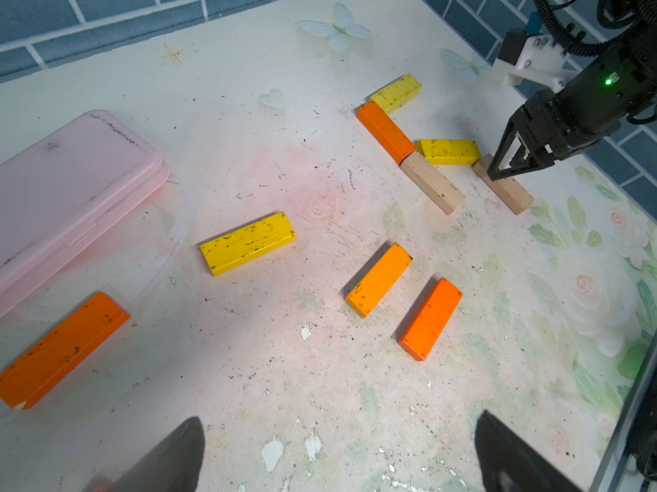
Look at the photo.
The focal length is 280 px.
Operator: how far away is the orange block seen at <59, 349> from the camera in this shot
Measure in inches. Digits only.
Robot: 8.7
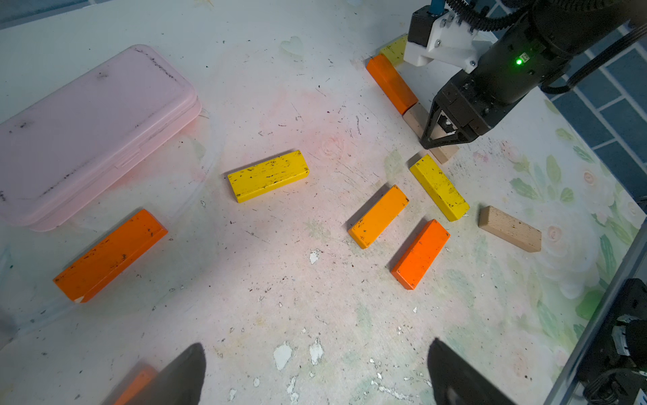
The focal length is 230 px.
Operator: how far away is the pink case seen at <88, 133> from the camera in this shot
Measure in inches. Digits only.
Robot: 8.4
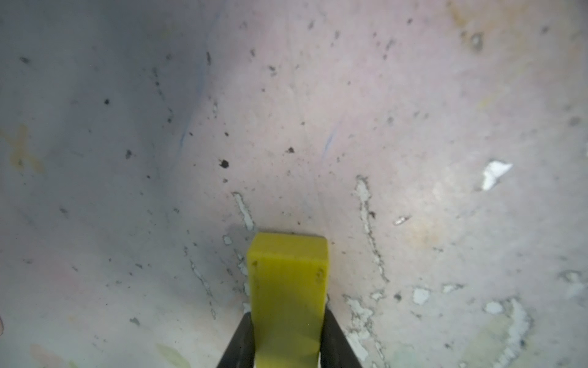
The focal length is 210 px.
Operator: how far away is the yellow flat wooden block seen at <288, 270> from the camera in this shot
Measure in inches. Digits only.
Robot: 2.8
